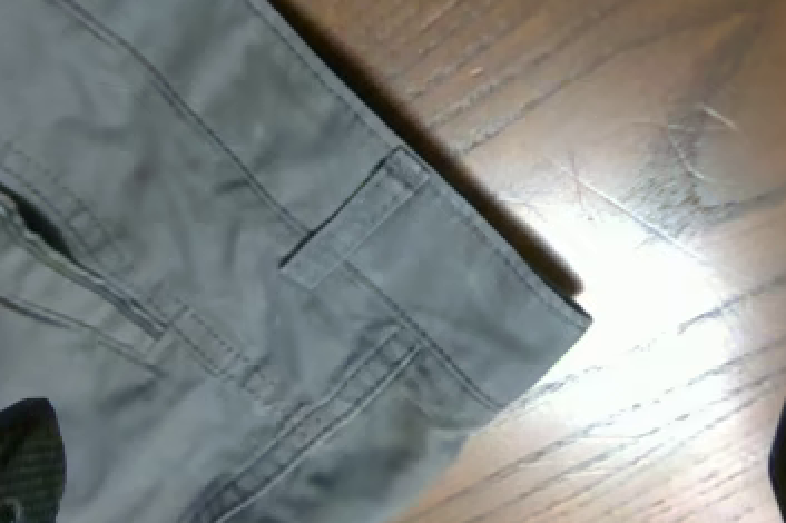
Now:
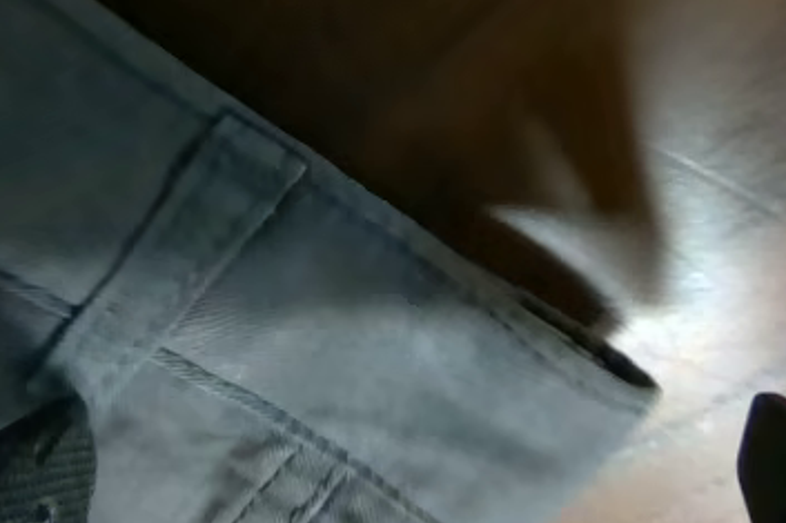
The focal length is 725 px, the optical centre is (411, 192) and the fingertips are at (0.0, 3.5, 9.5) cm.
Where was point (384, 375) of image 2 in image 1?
[450, 292]
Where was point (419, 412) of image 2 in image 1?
[466, 314]
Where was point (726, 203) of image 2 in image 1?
[638, 227]
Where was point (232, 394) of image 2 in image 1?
[374, 291]
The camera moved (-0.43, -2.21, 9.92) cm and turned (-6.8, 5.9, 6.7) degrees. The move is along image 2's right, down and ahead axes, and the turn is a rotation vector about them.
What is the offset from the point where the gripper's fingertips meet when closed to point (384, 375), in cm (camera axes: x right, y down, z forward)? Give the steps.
Match in image 1: (450, 292)
Lens distortion: small
Corrected for the turn = (450, 292) rotated by (6.8, -5.9, -6.7) degrees = (382, 205)
Parallax in y = 205 - 375 = -170 px
Pixels from centre = 205 - 192 = 13 px
Depth = (focal length * move down - pixels from centre * move ahead) / parallax = (725 * (-2.21) - 13 * 9.92) / (-170) = (-1602.25 - 128.96) / (-170) = -1731.21 / (-170) = 10.2 cm
Right of the camera = (x - centre x) * depth / focal length = (384 - 411) * 10.2 / 725 = -0.4 cm
Down from the camera = (y - centre y) * depth / focal length = (375 - 192) * 10.2 / 725 = 2.6 cm
Offset = (right, down, depth) - fingertips = (-0.4, 2.6, 10.2) - (0.0, 3.5, 9.5) = (-0.4, -0.9, 0.7) cm
Between the fingers? maybe
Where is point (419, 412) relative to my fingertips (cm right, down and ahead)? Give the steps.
Match in image 1: (466, 314)
Lens distortion: small
Corrected for the turn = (466, 314) rotated by (6.8, -5.9, -6.7) degrees = (400, 224)
Parallax in y = 224 - 412 = -188 px
Pixels from centre = 224 - 192 = 32 px
Depth = (focal length * move down - pixels from centre * move ahead) / parallax = (725 * (-2.21) - 32 * 9.92) / (-188) = (-1602.25 - 317.44) / (-188) = -1919.69 / (-188) = 10.2 cm
Right of the camera = (x - centre x) * depth / focal length = (419 - 411) * 10.2 / 725 = 0.1 cm
Down from the camera = (y - centre y) * depth / focal length = (412 - 192) * 10.2 / 725 = 3.1 cm
Offset = (right, down, depth) - fingertips = (0.1, 3.1, 10.2) - (0.0, 3.5, 9.5) = (0.1, -0.4, 0.7) cm
Between the fingers? maybe
